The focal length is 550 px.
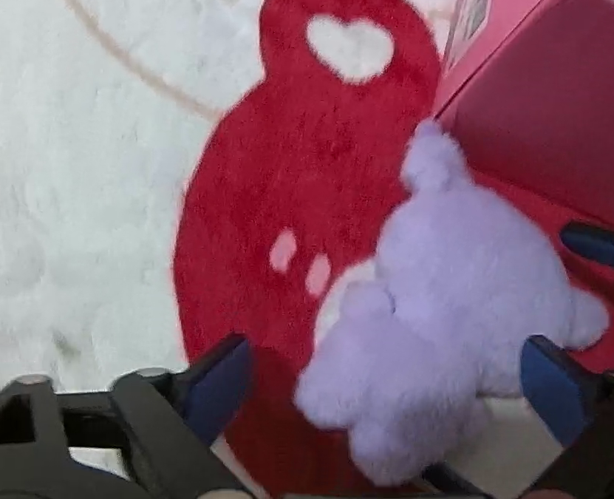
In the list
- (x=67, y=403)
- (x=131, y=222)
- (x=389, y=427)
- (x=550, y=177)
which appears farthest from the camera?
(x=550, y=177)

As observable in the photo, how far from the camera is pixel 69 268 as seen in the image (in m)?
0.172

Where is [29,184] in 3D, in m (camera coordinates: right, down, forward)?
(-0.099, -0.021, 0.178)

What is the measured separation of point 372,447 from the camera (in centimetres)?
15.2

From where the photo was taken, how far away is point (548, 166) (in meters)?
0.194

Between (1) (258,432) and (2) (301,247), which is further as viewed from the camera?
(2) (301,247)

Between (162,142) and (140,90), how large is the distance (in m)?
0.024

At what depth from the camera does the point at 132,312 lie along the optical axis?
6.78 inches

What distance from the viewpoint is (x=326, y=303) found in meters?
0.185

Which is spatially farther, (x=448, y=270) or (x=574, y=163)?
(x=574, y=163)

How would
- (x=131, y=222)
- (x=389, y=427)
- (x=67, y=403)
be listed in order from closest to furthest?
(x=67, y=403) < (x=389, y=427) < (x=131, y=222)

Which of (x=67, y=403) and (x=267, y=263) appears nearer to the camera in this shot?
(x=67, y=403)

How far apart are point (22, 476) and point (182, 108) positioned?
15.6cm

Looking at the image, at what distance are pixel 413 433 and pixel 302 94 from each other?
5.14 inches

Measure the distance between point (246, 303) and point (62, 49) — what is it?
0.125 metres

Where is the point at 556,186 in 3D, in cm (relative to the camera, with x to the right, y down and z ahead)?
(10.0, -2.5, 20.6)

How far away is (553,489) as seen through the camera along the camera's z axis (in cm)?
6.2

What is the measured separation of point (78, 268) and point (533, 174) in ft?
0.566

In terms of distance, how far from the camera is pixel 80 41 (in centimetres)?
19.8

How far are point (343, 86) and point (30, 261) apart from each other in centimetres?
13.5

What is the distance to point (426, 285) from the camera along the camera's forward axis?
6.46 inches

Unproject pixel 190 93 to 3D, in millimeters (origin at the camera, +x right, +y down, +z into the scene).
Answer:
(-45, -58, 200)

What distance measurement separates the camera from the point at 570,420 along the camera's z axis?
9.8 cm
